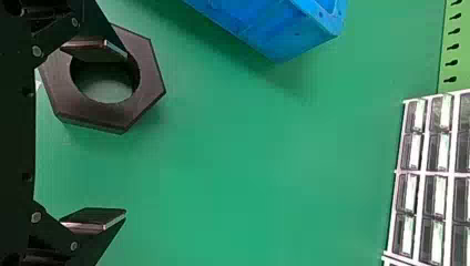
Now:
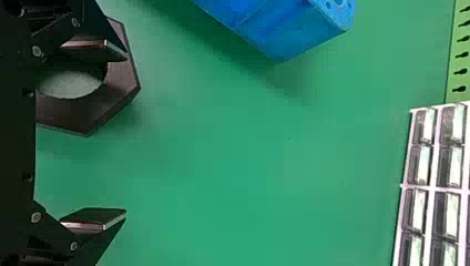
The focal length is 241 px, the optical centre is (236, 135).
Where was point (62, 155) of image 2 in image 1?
[103, 150]
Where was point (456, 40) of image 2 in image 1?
[447, 32]
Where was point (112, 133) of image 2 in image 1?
[141, 131]
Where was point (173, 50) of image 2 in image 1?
[188, 57]
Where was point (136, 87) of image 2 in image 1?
[163, 91]
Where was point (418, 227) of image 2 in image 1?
[410, 208]
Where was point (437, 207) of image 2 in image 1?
[427, 189]
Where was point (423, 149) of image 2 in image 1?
[415, 137]
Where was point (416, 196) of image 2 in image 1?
[408, 180]
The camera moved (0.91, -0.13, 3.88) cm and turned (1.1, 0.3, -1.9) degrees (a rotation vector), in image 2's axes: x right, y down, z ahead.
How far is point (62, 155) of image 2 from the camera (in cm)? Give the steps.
Same point in image 1: (103, 150)
Lens distortion: small
With the camera's turn undone = (103, 150) rotated by (-1.1, -0.3, 1.9) degrees = (101, 150)
Disparity in x = 101 - 62 = 39 px
Pixels from centre = 101 - 236 = -135 px
Depth = (focal length · move right - pixels from centre · move ahead) / disparity = (241 · 0.91 - (-135) · 3.88) / 39 = (219.31 - (-523.8)) / 39 = 743.11 / 39 = 19.1 cm
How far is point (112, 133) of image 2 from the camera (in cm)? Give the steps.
Same point in image 1: (141, 131)
Lens distortion: small
With the camera's turn undone = (141, 131) rotated by (-1.1, -0.3, 1.9) degrees = (140, 132)
Disparity in x = 140 - 112 = 28 px
Pixels from centre = 140 - 236 = -96 px
Depth = (focal length · move right - pixels from centre · move ahead) / disparity = (241 · 0.91 - (-96) · 3.88) / 28 = (219.31 - (-372.48)) / 28 = 591.79 / 28 = 21.1 cm
